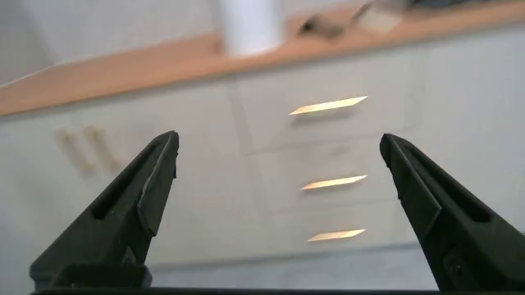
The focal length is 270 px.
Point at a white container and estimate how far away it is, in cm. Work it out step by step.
Location: (245, 24)
Edge pixels: (221, 28), (284, 28)
Apparent size = 284 − 221 = 63 px
Actual size ≈ 14.0 cm
Distance = focal length × actual size / apparent size = 270 × 14.0 / 63 = 60.0 cm
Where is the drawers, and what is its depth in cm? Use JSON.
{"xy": [329, 106], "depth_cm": 63.8}
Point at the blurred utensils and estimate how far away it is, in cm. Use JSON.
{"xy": [326, 28], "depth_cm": 66.7}
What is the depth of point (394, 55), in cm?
59.2
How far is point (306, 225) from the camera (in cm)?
88.3
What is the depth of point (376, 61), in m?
0.597
